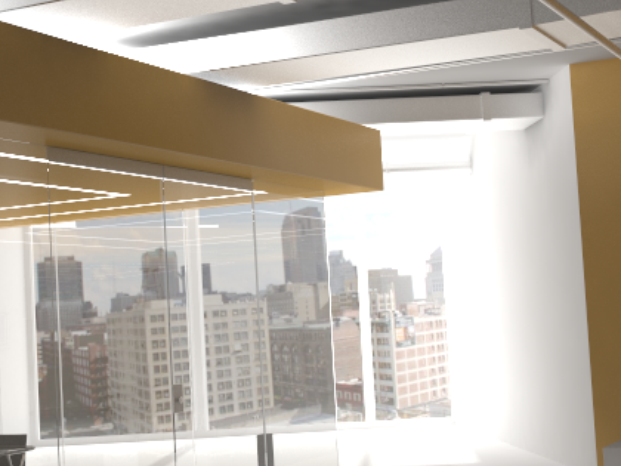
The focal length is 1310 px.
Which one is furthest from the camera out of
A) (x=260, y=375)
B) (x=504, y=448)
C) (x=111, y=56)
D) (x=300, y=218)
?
(x=504, y=448)

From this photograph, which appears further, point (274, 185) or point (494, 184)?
point (494, 184)

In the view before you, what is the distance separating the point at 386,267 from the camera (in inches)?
880

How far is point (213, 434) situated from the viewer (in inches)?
479

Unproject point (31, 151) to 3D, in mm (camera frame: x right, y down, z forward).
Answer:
(-2136, -623, 9974)

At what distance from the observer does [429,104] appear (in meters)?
15.6

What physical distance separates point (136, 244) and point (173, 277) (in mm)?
649

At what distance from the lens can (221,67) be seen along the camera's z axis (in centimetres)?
1139

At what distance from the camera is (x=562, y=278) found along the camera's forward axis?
15225 mm

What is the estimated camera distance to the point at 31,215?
9.92m

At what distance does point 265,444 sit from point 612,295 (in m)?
4.13

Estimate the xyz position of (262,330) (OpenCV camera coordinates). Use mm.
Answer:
(-486, 983, 13205)

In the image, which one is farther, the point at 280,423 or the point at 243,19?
the point at 280,423

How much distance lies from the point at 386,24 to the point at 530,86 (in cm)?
547

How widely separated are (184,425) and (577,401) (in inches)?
205

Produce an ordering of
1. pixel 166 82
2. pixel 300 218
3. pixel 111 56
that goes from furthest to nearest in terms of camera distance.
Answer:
pixel 300 218
pixel 166 82
pixel 111 56

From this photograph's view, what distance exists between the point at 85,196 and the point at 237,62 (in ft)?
6.00

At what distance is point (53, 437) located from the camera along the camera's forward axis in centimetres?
996

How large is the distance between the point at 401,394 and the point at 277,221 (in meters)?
9.18

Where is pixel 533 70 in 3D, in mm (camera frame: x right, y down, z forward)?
(2488, -1822, 14776)

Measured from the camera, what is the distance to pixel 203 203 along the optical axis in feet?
40.5

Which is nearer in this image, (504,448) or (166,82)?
(166,82)

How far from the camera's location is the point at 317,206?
14630 millimetres
